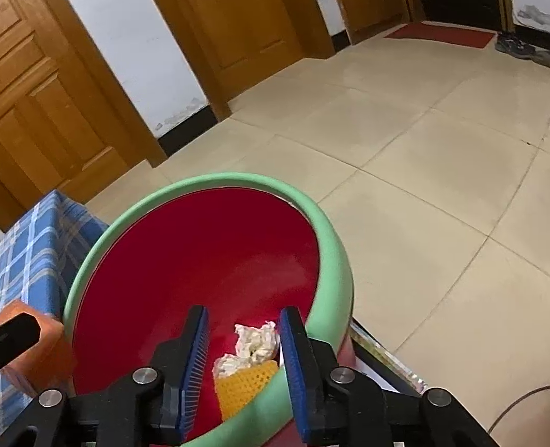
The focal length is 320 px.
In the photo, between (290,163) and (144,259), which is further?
(290,163)

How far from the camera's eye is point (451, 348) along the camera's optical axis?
56.6 centimetres

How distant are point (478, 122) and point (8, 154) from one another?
2264mm

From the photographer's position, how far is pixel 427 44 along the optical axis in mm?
1683

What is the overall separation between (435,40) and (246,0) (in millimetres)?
1272

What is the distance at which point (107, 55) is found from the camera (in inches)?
47.90

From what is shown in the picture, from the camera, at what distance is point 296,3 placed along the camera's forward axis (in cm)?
174.9

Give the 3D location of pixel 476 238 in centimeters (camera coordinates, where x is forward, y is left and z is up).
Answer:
(71.7, -53.0, -3.5)

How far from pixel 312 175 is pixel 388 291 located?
54.4cm

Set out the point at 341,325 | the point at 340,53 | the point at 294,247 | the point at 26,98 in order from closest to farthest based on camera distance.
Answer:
the point at 341,325, the point at 294,247, the point at 26,98, the point at 340,53

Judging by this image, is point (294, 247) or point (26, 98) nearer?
point (294, 247)

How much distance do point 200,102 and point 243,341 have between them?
152.2 cm

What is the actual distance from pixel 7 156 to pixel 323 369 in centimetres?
194.5

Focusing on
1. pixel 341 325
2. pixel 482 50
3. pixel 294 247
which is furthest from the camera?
pixel 482 50

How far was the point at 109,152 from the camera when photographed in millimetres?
1632

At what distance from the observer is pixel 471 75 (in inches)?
50.15

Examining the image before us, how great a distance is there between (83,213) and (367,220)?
2.395 feet

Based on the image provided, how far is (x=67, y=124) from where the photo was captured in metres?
1.42

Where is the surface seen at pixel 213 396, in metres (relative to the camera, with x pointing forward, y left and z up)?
(0.363, 0.076, -0.222)

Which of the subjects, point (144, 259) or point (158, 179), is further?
point (158, 179)

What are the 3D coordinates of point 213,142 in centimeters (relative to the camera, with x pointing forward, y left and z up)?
(158.4, 31.0, 41.5)

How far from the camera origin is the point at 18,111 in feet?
4.00

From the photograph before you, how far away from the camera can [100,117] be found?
59.53 inches
